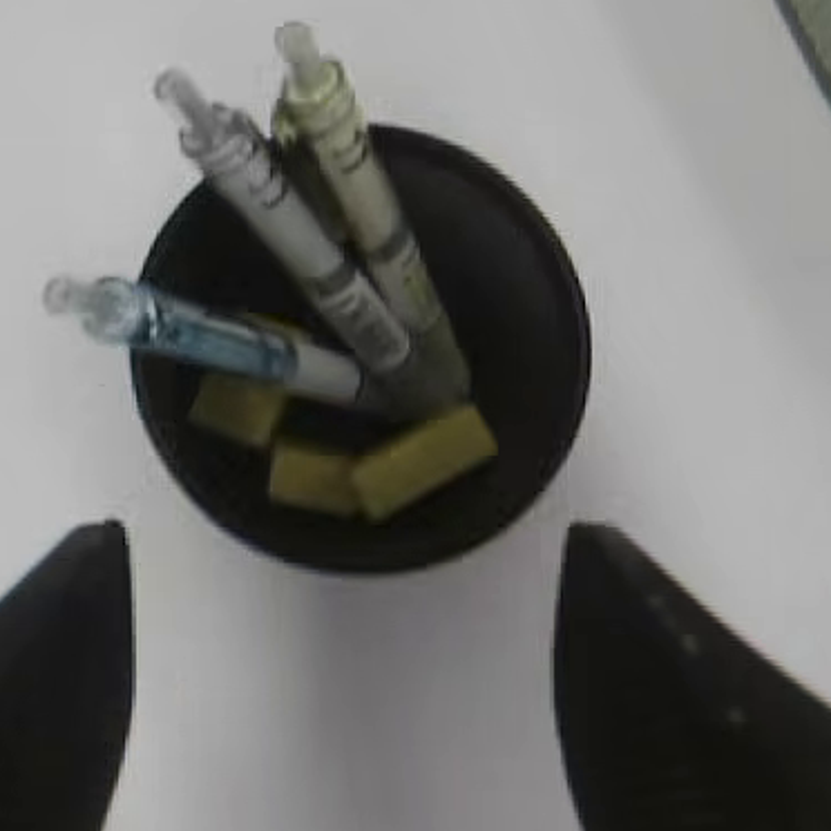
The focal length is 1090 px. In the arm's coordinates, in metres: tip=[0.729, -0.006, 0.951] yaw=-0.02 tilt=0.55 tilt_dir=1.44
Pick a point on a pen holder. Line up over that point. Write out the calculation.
Pen holder: at (499, 260)
Spot straight below the gripper: (304, 582)
Offset right in the picture: about 0.039 m
Offset up in the picture: about 0.062 m
Picture right, in the arm's axes = (cos(yaw), sin(yaw)) = (cos(-0.02), sin(-0.02)) = (1.000, -0.020)
Picture up, in the arm's axes = (-sin(yaw), cos(yaw)) = (0.020, 1.000)
Move = offset right * picture right + offset up * picture up = 0.039 * (1.000, -0.020) + 0.062 * (0.020, 1.000) = (0.040, 0.061) m
New position = tip + move = (0.729, -0.006) + (0.040, 0.061) = (0.769, 0.055) m
Distance to move = sqrt(0.040^2 + 0.061^2) = 0.073 m
Lined up to begin with (within 0.02 m)? 0.073 >= 0.02, so no
